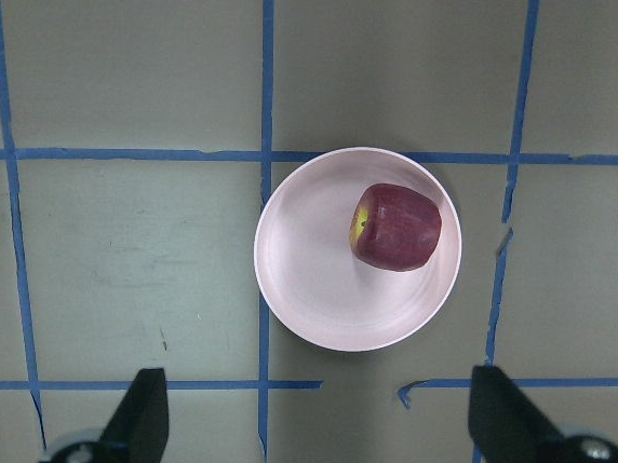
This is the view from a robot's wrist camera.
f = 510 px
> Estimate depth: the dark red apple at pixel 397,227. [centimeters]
About 41.7 centimeters.
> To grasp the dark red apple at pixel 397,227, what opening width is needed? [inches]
About 3.1 inches.
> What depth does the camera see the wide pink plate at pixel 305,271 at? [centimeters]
About 50.1 centimeters.
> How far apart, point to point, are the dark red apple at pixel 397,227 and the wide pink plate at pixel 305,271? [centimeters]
About 11.7 centimeters.
